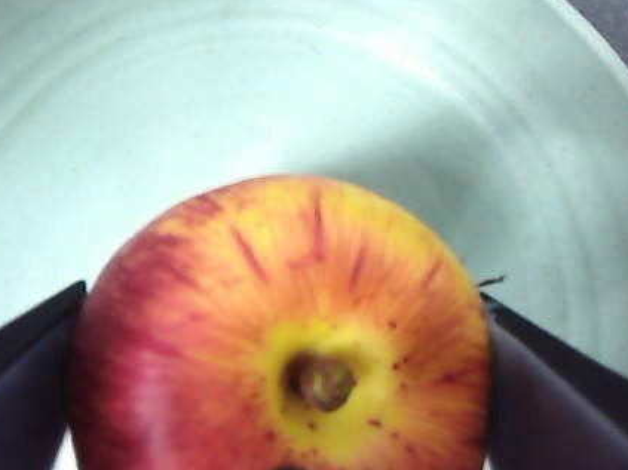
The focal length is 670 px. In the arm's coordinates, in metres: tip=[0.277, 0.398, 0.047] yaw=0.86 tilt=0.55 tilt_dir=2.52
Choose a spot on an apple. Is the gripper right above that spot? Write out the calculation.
Apple: pixel (287, 322)
Where the gripper would land: (276, 300)
Gap right in the picture ≈ 0.003 m
Gap up in the picture ≈ -0.002 m
Picture right, in the arm's axes = (cos(yaw), sin(yaw)) = (cos(0.86), sin(0.86)) = (0.652, 0.758)
Picture up, in the arm's axes = (-sin(yaw), cos(yaw)) = (-0.758, 0.652)
Move = gap right × picture right + gap up × picture up = 0.003 × (0.652, 0.758) + (-0.002) × (-0.758, 0.652) = (0.003, 0.001) m
Goal = tip + move = (0.277, 0.398) + (0.003, 0.001) = (0.280, 0.399) m
Distance to move = √(0.003² + 0.001²) = 0.003 m
Lined up (within 0.02 m)? 0.003 < 0.02, so yes
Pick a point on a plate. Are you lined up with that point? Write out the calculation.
Plate: pixel (181, 39)
Where the gripper would land: (276, 300)
Gap right in the picture ≈ -0.026 m
Gap up in the picture ≈ 0.066 m
Picture right, in the arm's axes = (cos(yaw), sin(yaw)) = (cos(0.86), sin(0.86)) = (0.652, 0.758)
Picture up, in the arm's axes = (-sin(yaw), cos(yaw)) = (-0.758, 0.652)
Move = gap right × picture right + gap up × picture up = -0.026 × (0.652, 0.758) + 0.066 × (-0.758, 0.652) = (-0.067, 0.023) m
Goal = tip + move = (0.277, 0.398) + (-0.067, 0.023) = (0.210, 0.421) m
Distance to move = √((-0.067)² + 0.023²) = 0.071 m
Lined up (within 0.02 m)? 0.071 ≥ 0.02, so no
